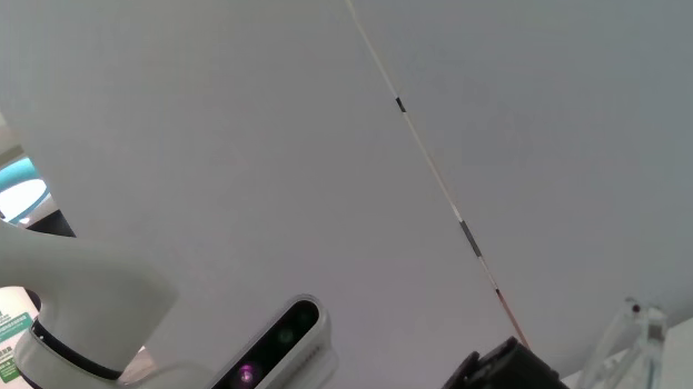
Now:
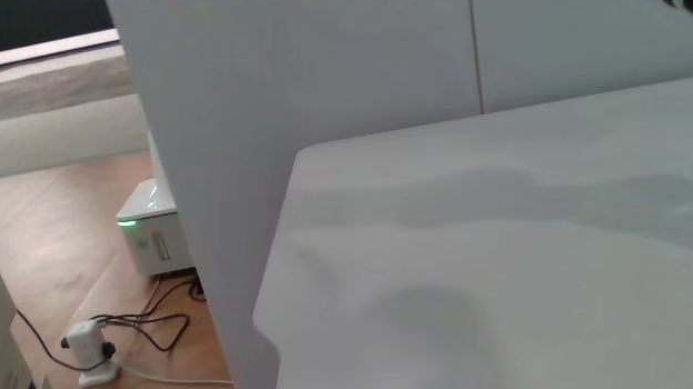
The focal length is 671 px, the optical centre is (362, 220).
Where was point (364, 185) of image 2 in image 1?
out of view
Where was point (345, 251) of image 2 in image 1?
out of view
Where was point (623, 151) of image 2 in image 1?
out of view
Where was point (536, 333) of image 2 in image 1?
out of view
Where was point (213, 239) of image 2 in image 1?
out of view
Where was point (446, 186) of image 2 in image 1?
out of view
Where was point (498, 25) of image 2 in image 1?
[543, 295]
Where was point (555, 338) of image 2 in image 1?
out of view
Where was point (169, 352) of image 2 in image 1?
out of view
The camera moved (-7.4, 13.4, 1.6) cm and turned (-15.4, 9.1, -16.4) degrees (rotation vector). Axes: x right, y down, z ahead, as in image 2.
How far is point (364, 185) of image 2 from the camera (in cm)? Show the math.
In image 1: out of view, so can't triangulate
Depth ~ 63.8 cm
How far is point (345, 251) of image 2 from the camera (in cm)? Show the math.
In image 1: out of view, so can't triangulate
Depth ~ 51.3 cm
